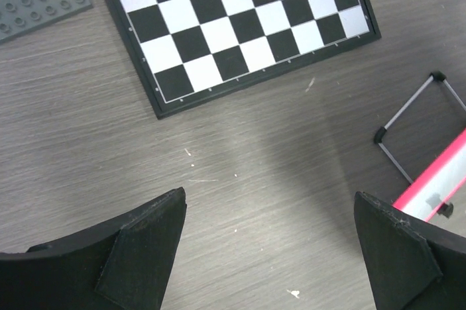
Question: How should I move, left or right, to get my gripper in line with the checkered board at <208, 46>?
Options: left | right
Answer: left

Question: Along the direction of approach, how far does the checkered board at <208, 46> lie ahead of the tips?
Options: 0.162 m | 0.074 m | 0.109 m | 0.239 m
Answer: 0.239 m

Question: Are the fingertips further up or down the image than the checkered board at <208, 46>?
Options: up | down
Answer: down

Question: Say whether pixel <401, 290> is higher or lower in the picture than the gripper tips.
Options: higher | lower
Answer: lower

